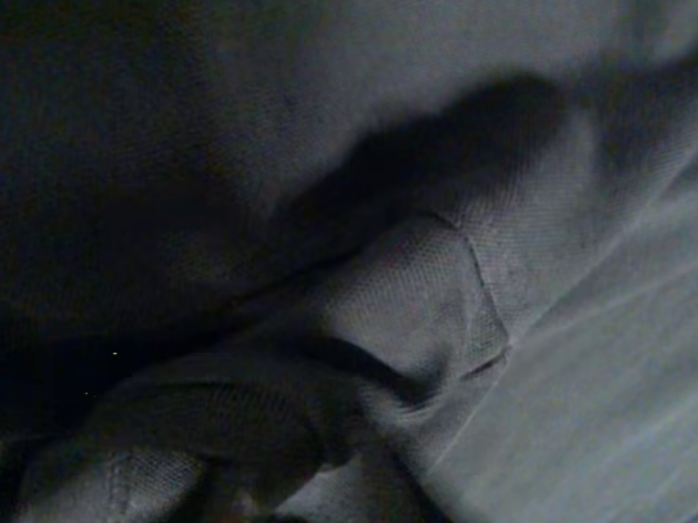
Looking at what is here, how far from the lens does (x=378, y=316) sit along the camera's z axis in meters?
0.107

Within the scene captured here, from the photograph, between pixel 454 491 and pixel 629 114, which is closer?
pixel 629 114

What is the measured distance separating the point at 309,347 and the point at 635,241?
11.9 cm

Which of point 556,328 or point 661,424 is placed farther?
point 661,424

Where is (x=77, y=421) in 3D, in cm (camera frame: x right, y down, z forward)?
(-5.4, 3.2, 9.4)

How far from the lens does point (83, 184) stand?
0.087 m

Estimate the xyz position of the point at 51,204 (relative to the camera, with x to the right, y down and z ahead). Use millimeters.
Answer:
(-54, -10, 86)

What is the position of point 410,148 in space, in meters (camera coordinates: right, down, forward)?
(0.014, -0.026, 0.115)

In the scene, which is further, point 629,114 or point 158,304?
point 629,114

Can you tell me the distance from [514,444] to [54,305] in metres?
0.151

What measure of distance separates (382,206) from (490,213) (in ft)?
0.078

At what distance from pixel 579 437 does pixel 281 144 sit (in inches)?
6.33

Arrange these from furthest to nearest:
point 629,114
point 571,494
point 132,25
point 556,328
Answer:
point 571,494, point 556,328, point 629,114, point 132,25

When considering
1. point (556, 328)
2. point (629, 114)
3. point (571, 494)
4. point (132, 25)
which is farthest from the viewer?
point (571, 494)

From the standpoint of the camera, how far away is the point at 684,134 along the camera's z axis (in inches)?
5.57

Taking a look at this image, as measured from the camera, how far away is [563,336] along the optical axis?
0.167 meters

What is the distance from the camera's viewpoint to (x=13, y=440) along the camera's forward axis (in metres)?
0.090

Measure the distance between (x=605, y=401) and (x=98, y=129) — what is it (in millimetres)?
190

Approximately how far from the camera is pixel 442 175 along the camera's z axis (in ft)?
0.382

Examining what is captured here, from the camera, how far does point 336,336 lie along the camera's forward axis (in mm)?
105

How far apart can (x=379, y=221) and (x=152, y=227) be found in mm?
49

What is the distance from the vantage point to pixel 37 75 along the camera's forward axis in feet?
0.259

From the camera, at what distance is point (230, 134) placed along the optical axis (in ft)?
0.315
